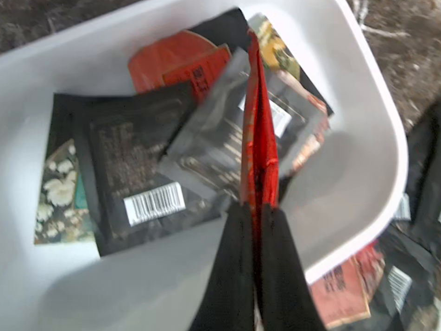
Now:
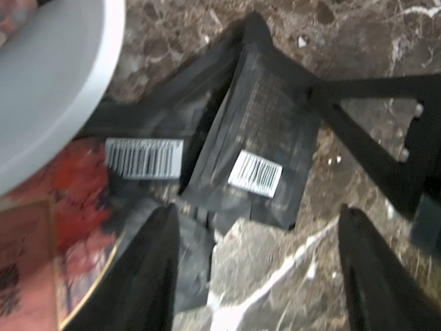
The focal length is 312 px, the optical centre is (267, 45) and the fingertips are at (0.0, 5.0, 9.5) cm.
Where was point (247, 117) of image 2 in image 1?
out of view
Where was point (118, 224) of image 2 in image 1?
[381, 246]
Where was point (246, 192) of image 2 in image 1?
out of view
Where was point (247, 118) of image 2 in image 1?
out of view
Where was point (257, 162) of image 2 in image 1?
out of view
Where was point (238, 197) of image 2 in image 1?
out of view
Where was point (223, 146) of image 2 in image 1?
[434, 198]
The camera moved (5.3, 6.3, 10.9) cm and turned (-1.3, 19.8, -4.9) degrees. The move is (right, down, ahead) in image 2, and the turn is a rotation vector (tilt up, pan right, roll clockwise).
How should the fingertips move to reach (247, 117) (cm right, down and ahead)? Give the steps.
Match in image 1: out of view, so can't triangulate
Depth by eye ≈ 17.3 cm
Right of the camera ≈ -1.1 cm
Down from the camera ≈ 3.7 cm
From the fingertips = (right, down, depth) − fingertips = (-1.1, 3.7, 17.3) − (0.0, 5.0, 9.5) = (-1.1, -1.3, 7.8) cm
Would closing now pinch that exact spot? no
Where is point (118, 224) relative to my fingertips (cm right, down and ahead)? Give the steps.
Match in image 1: (381, 246)
Lens distortion: small
Corrected for the turn = (381, 246) rotated by (1.3, -19.8, 4.9) degrees = (252, 230)
Parallax in x = 252 − 118 = 134 px
Pixels from centre = 252 − 267 = -15 px
Depth = (focal length × move right − pixels from centre × move ahead) / parallax = (312 × 5.3 − (-15) × 10.9) / 134 = (1653.6 − (-163.5)) / 134 = 1817.1 / 134 = 13.6 cm
Right of the camera ≈ -6.4 cm
Down from the camera ≈ 7.3 cm
From the fingertips = (right, down, depth) − fingertips = (-6.4, 7.3, 13.6) − (0.0, 5.0, 9.5) = (-6.4, 2.3, 4.1) cm
Would closing now pinch that exact spot? no
